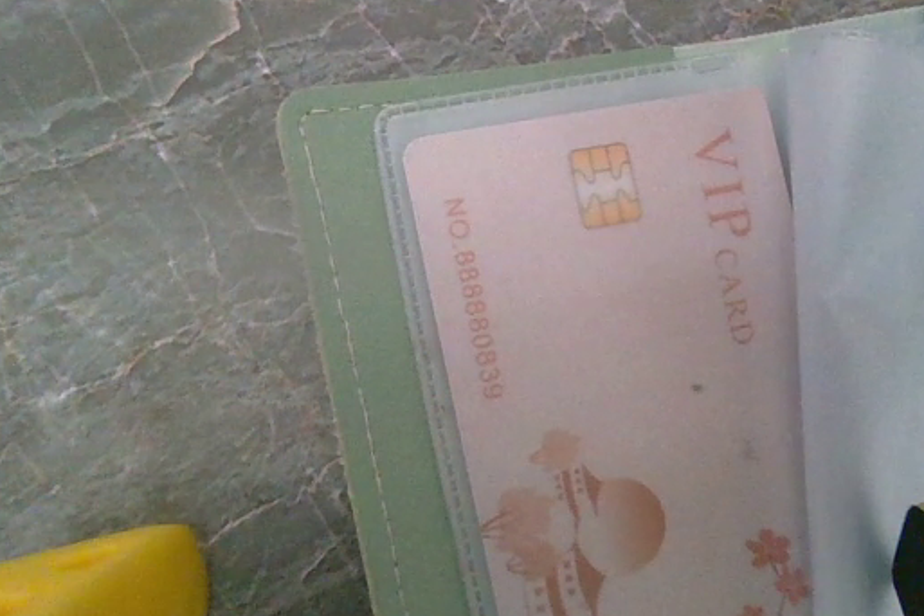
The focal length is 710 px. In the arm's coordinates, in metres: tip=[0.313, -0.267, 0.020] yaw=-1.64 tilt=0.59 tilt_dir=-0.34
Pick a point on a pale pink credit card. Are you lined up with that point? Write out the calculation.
Pale pink credit card: at (600, 424)
Where the gripper would land: (545, 542)
Error right in the image: about 0.008 m
Error up in the image: about 0.016 m
Image right, in the arm's axes = (cos(yaw), sin(yaw)) = (cos(-1.64), sin(-1.64)) = (-0.069, -0.998)
Image up, in the arm's axes = (-sin(yaw), cos(yaw)) = (0.998, -0.069)
Move = error right * image right + error up * image up = 0.008 * (-0.069, -0.998) + 0.016 * (0.998, -0.069) = (0.015, -0.009) m
Target = tip + move = (0.313, -0.267) + (0.015, -0.009) = (0.328, -0.276) m
Distance to move = sqrt(0.015^2 + (-0.009)^2) = 0.017 m
Lined up (within 0.02 m)? 0.017 < 0.02, so yes
